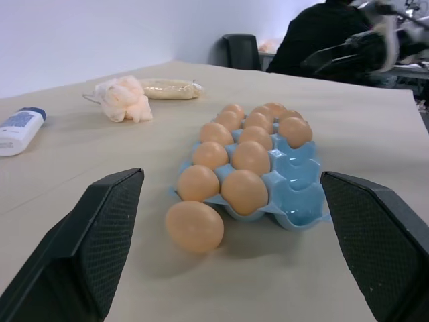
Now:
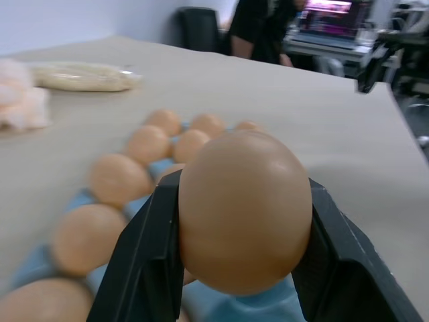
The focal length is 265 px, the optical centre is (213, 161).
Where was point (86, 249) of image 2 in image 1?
[213, 161]
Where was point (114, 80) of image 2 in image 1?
[187, 91]
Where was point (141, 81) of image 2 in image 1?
[205, 92]
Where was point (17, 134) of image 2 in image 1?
[135, 124]
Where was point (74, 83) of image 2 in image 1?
[159, 93]
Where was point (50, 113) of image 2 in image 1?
[150, 112]
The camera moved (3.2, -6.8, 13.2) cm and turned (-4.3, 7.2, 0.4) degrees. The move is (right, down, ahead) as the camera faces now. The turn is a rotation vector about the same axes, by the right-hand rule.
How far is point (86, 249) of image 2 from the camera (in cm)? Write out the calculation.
In image 1: (213, 161)
Lens distortion: small
With the camera's turn undone = (213, 161) rotated by (4.3, -7.2, -0.4) degrees = (179, 141)
Shift in y = 141 - 249 = -108 px
Pixels from centre = 141 - 161 = -20 px
Depth = (focal length * move down - pixels from centre * move ahead) / shift = (265 * (-6.8) - (-20) * 13.2) / (-108) = (-1802 - (-264)) / (-108) = -1538 / (-108) = 14.2 cm
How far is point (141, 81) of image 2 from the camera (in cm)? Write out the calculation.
In image 1: (205, 92)
Lens distortion: small
With the camera's turn undone = (205, 92) rotated by (4.3, -7.2, -0.4) degrees = (170, 69)
Shift in x = 170 - 141 = 29 px
Pixels from centre = 170 - 213 = -43 px
Depth = (focal length * move right - pixels from centre * move ahead) / shift = (265 * 3.2 - (-43) * 13.2) / 29 = (848 - (-567.6)) / 29 = 1415.6 / 29 = 48.8 cm
